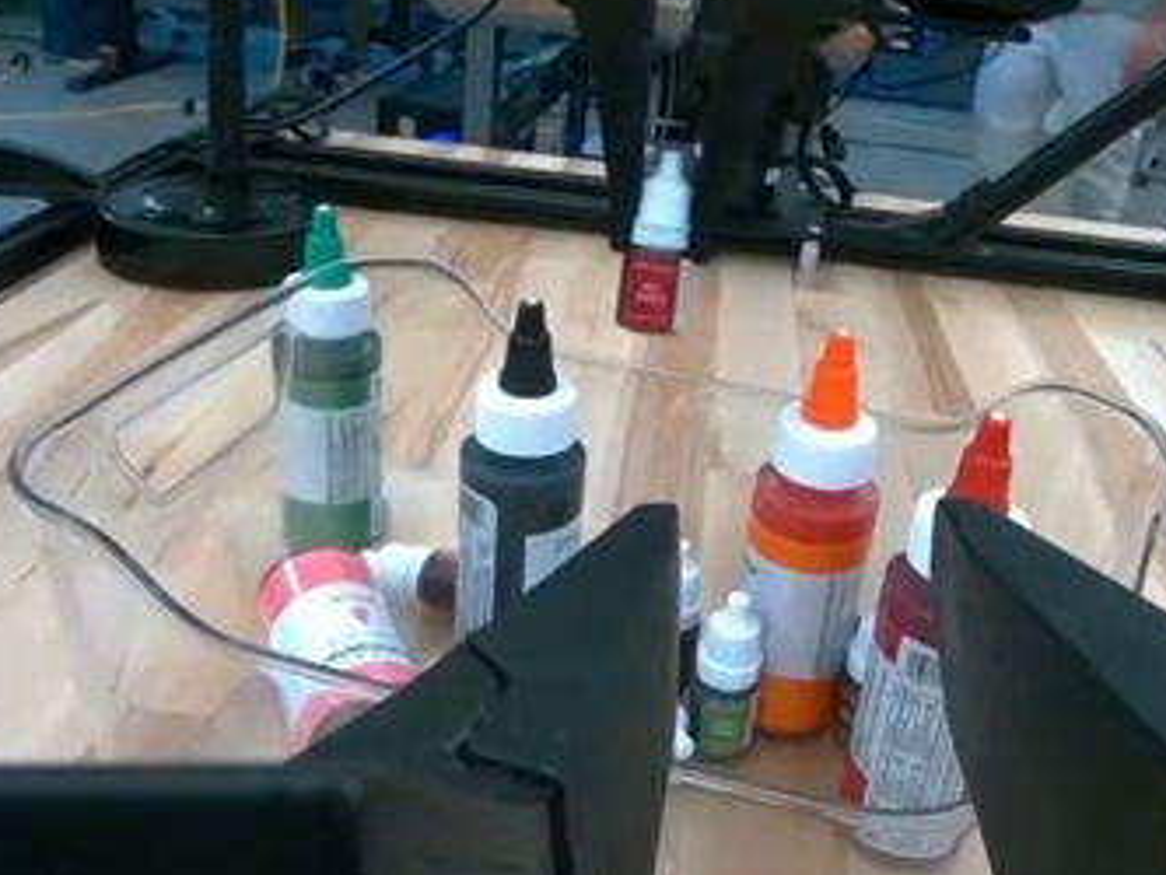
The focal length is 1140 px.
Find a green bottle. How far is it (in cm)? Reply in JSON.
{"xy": [327, 337], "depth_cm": 36.1}
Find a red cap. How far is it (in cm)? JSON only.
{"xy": [989, 460], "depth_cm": 26.8}
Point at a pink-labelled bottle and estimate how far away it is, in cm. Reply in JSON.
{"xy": [901, 768], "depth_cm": 29.5}
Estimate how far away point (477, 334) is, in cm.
58.7
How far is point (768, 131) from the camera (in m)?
0.301
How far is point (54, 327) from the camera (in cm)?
53.6
